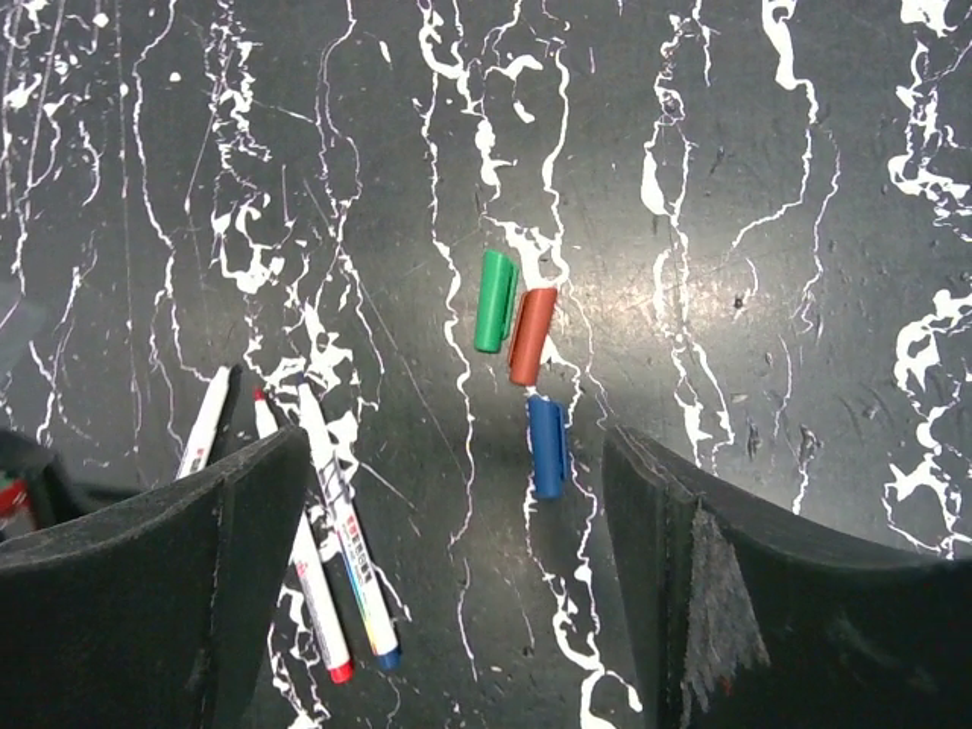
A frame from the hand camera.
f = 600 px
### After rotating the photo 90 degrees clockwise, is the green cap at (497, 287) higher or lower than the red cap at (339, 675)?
Lower

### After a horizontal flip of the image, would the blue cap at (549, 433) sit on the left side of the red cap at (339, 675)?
Yes

